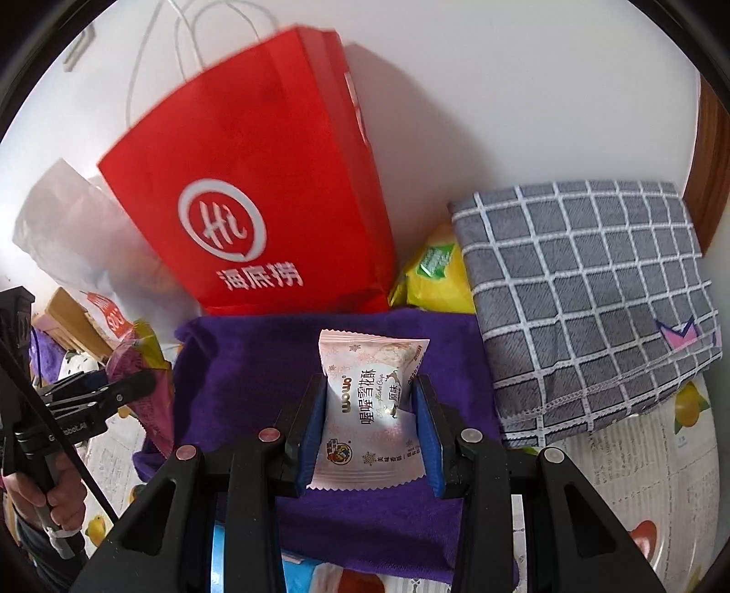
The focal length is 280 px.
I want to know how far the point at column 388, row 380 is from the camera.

Approximately 0.105m.

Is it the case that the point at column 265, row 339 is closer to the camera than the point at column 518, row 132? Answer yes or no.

no

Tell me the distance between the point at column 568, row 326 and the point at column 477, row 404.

It comes to 0.103m.

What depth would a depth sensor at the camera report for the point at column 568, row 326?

Estimated at 0.192m.

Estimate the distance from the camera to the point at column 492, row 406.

It's roughly 0.183m from the lens.

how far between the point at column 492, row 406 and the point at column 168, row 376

I get 0.250m.

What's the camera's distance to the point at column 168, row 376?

About 0.176m.

